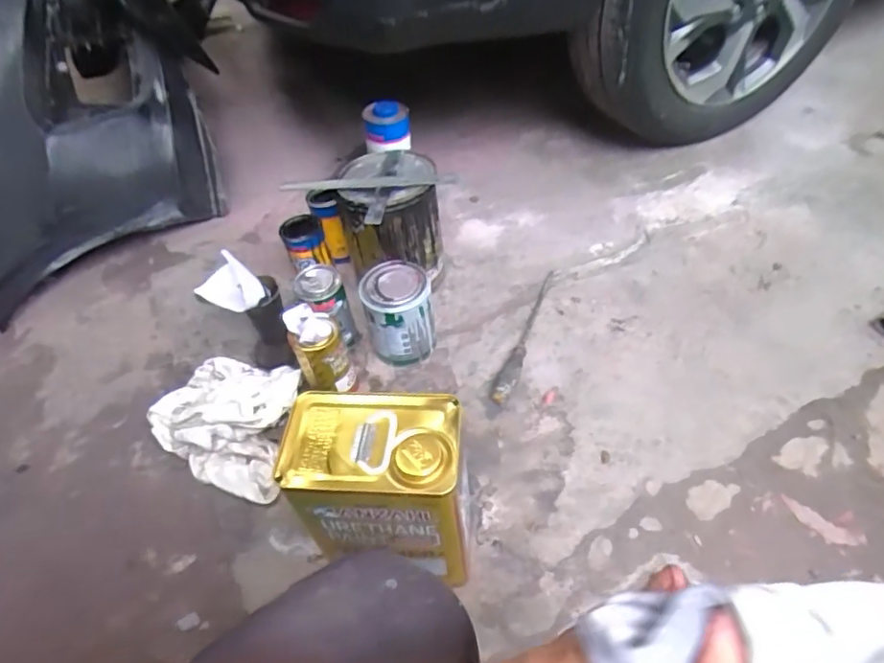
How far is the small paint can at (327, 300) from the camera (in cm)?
89.7
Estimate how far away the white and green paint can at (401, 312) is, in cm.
88.3
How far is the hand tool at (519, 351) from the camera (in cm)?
91.1
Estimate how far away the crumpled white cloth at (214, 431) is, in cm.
83.7
